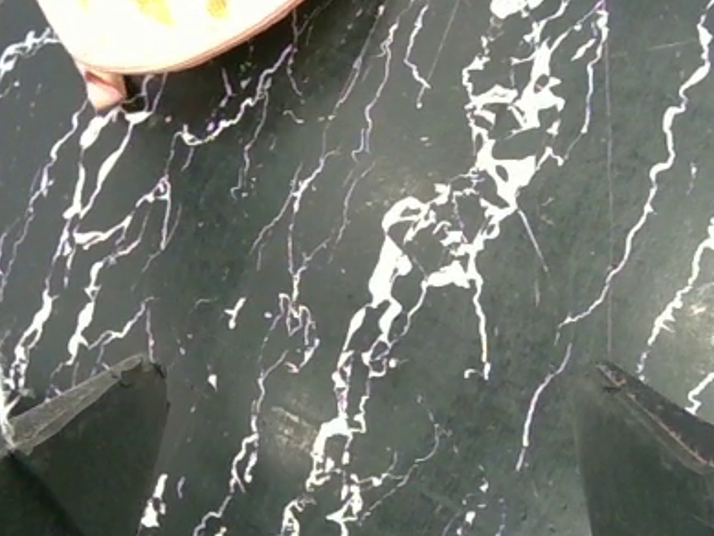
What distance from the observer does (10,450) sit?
0.097m

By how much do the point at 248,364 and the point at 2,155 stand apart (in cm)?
24.2

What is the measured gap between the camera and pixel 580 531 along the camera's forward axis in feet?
0.970

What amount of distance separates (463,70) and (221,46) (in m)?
0.117

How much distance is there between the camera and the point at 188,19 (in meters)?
0.405

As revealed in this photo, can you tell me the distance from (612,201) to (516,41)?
9.0 cm

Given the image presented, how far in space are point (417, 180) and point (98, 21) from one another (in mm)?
193

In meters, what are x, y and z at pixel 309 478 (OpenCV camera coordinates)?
(-0.021, 0.094, 0.357)

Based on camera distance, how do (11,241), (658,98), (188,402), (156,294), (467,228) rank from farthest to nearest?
(11,241) → (156,294) → (188,402) → (467,228) → (658,98)

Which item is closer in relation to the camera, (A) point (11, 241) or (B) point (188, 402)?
(B) point (188, 402)

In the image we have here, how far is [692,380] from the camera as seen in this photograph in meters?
0.288

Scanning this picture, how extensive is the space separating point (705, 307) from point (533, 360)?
0.070 metres

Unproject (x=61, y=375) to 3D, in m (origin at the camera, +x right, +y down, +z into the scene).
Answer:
(-0.161, 0.059, 0.444)

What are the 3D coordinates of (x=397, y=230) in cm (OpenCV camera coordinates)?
(1.9, -1.7, 36.3)

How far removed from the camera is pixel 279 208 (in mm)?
399

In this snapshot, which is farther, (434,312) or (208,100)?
(208,100)

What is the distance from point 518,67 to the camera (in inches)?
13.88

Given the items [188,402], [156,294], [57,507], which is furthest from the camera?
[156,294]

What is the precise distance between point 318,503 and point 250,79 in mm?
221

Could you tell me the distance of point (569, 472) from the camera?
0.992 ft

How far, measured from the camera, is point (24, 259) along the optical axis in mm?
480

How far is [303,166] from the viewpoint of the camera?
39.8cm

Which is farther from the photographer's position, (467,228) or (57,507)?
(467,228)
